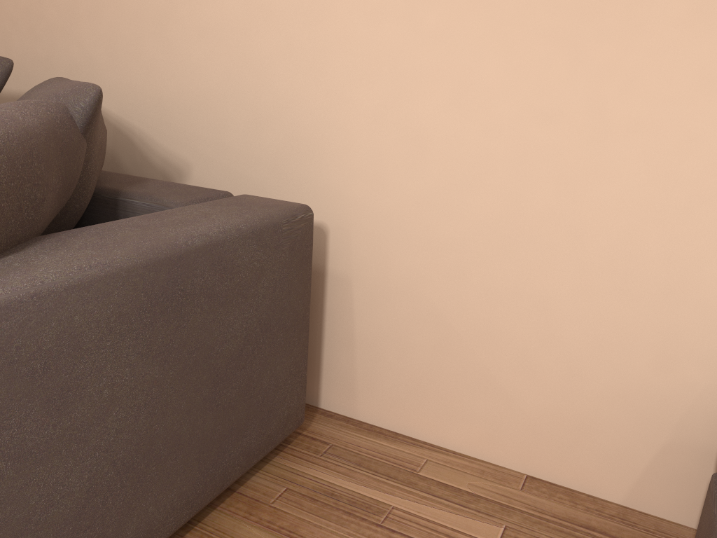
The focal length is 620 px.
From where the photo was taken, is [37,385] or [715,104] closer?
[37,385]

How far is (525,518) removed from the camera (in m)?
1.67

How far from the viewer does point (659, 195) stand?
1.53 metres

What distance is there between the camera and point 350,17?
1.79 m

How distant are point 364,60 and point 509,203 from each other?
0.59 meters

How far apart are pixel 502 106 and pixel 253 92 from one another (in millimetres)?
807

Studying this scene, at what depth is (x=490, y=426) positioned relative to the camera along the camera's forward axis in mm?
1883

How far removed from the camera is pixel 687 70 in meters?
1.44

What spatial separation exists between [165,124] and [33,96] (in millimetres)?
616

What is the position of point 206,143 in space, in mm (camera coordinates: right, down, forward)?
(-519, -428, 2125)

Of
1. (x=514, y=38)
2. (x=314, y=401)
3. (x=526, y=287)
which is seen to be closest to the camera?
(x=514, y=38)

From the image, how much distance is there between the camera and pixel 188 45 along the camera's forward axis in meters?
2.07

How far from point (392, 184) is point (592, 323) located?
685 millimetres

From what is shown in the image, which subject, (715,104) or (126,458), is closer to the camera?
(126,458)

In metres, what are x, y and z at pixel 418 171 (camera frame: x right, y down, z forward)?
(0.17, -0.28, 1.80)

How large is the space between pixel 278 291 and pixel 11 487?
778 millimetres

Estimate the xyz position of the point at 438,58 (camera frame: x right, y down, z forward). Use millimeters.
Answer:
(219, -576, 1699)

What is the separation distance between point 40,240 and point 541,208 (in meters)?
1.21

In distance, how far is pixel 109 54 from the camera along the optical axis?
7.31 feet

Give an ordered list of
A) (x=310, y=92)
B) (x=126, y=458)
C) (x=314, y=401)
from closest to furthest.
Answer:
(x=126, y=458), (x=310, y=92), (x=314, y=401)

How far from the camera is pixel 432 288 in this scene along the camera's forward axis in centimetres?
187

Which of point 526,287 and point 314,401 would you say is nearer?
point 526,287

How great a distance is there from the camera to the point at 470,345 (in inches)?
72.9
